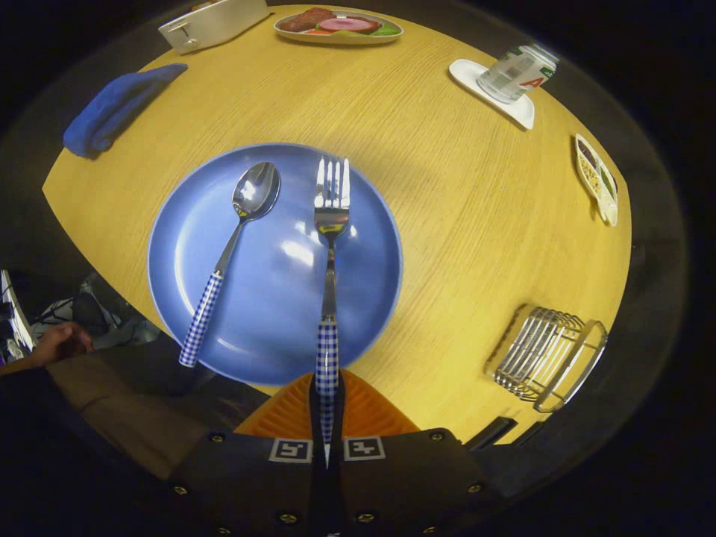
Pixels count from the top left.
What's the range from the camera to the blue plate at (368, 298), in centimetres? About 18.5 centimetres.
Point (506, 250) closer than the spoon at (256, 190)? No.
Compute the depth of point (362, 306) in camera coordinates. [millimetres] About 186 millimetres.
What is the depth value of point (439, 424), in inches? About 9.0 inches.
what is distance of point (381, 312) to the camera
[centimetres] About 17.8 centimetres.
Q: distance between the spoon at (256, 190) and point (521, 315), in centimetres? About 28.1 centimetres.
